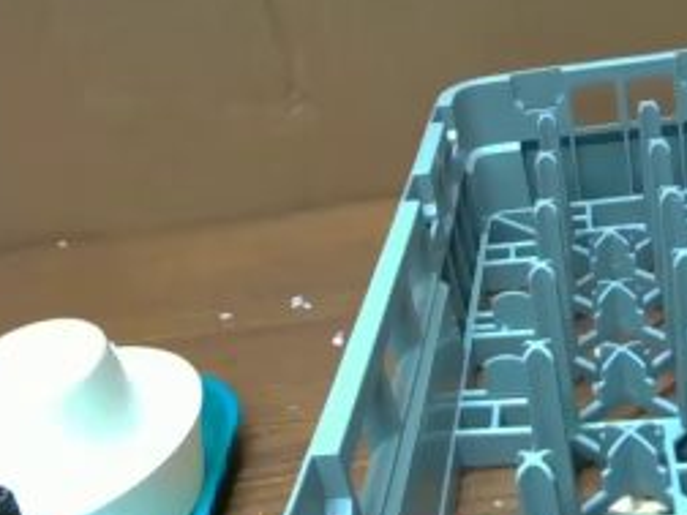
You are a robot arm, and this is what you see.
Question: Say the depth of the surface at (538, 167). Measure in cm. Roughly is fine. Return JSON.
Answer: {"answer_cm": 50}

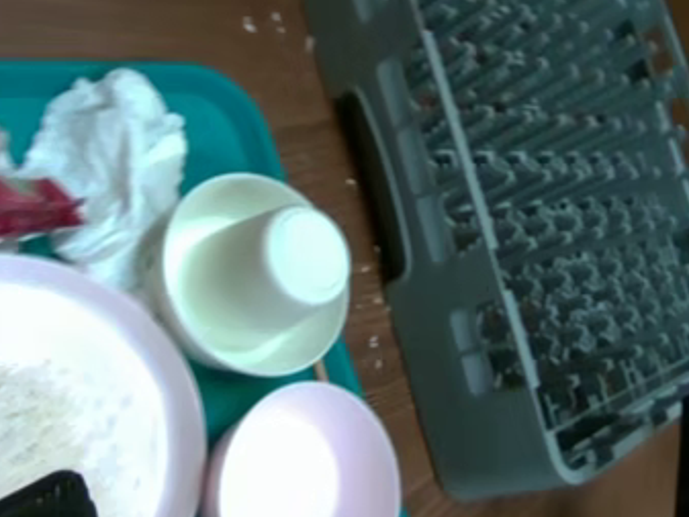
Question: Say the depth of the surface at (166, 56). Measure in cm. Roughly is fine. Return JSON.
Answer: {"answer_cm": 45}

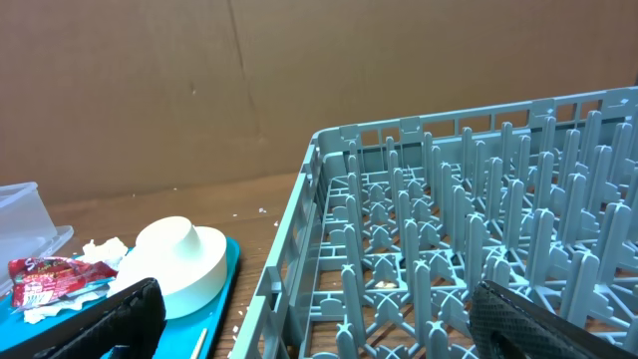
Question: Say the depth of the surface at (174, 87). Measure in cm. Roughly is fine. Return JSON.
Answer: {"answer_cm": 59}

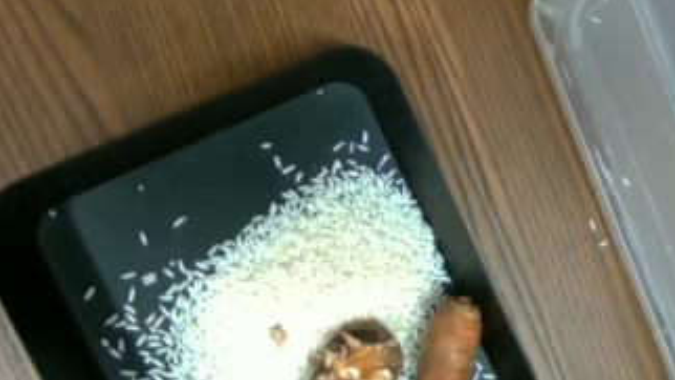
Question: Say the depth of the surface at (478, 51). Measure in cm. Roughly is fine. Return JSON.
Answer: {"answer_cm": 35}

